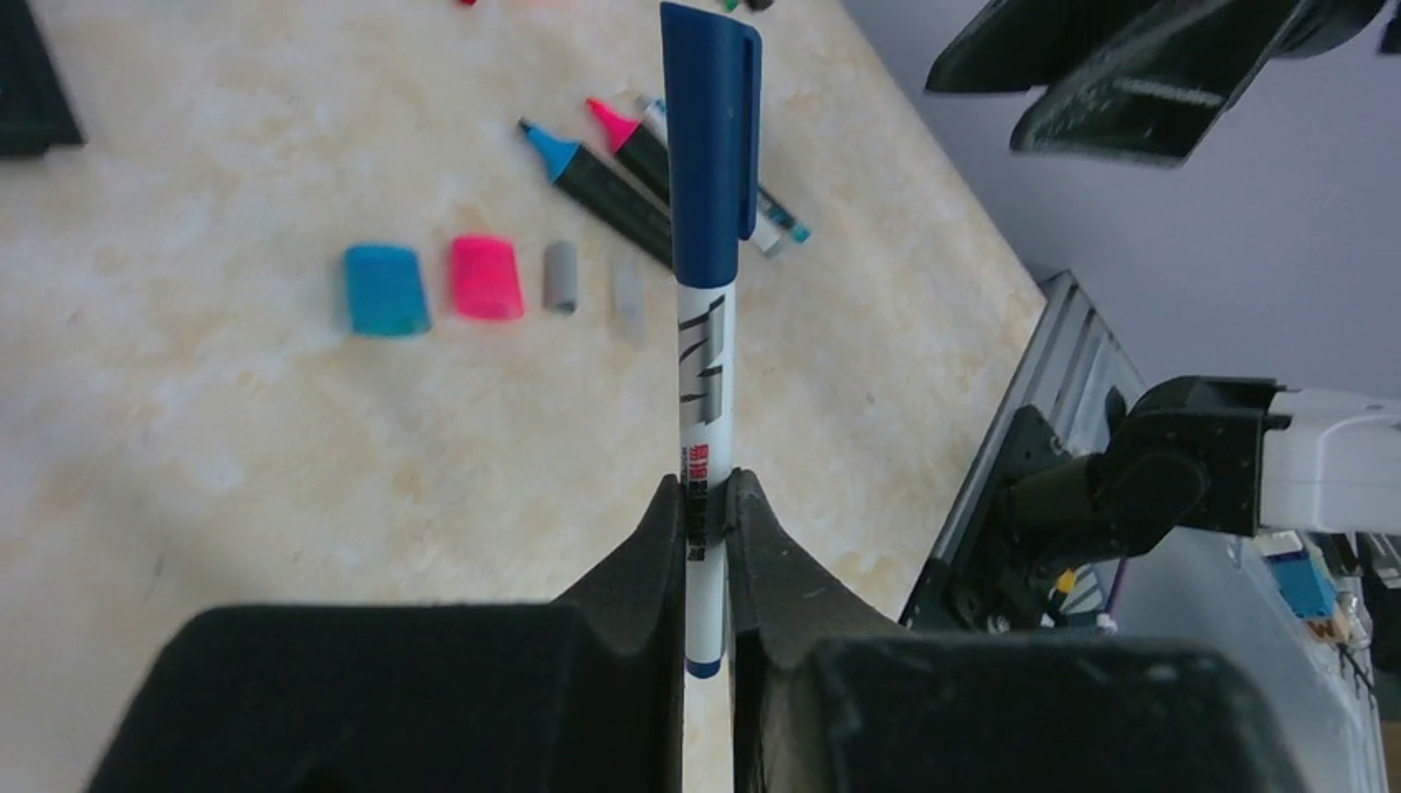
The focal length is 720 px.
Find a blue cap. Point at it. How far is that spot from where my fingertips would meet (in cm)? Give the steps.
Where the fingertips would meet: pixel (712, 489), depth ≈ 14.9 cm
Blue cap: pixel (712, 48), depth ≈ 9.9 cm
Forward = object depth - fingertip depth = 9.9 - 14.9 = -5.0 cm
Right of the fingertips ≈ 0.0 cm
Down from the fingertips ≈ -6.8 cm
Distance = √(forward² + right² + down²) = √((-5.0)² + 0.0² + (-6.8)²) = 8.4 cm
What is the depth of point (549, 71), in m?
0.354
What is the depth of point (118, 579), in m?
0.191
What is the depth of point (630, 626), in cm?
7.5
